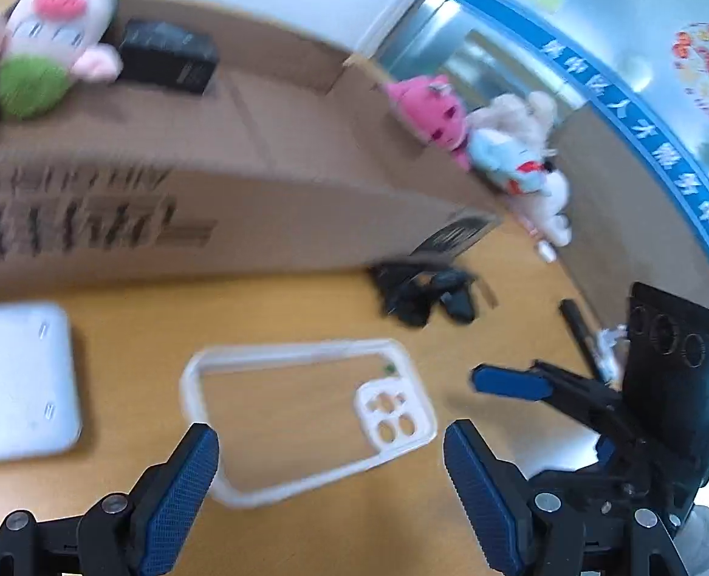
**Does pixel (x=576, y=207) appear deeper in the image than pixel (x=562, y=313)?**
yes

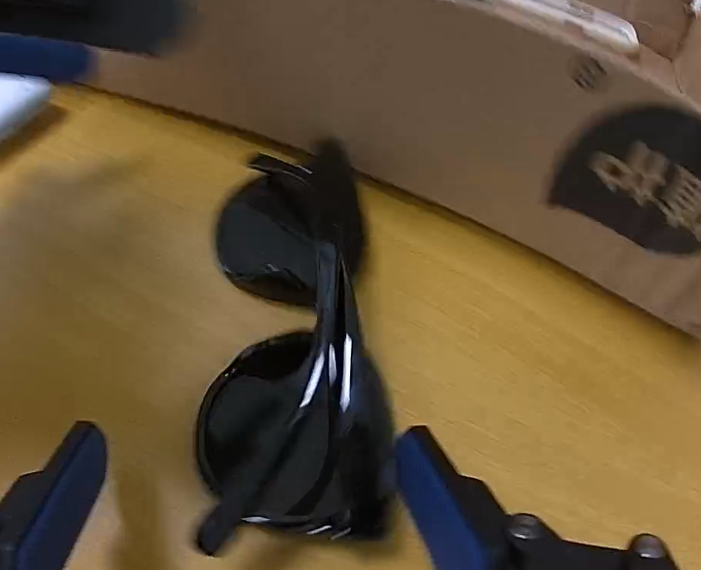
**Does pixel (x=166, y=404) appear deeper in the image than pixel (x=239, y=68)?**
no

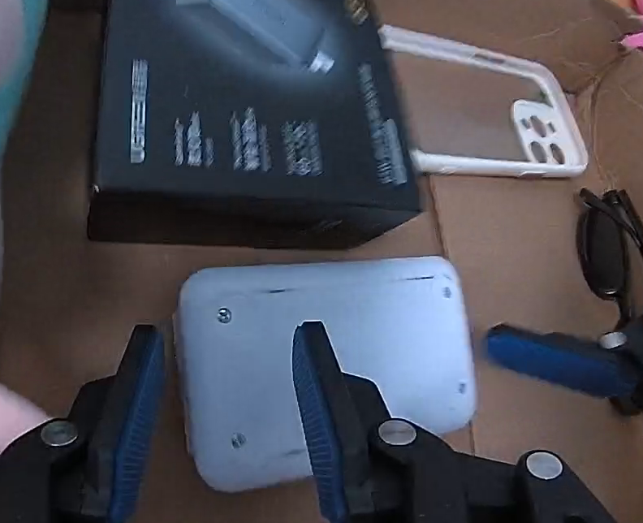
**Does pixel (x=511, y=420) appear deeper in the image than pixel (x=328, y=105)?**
yes

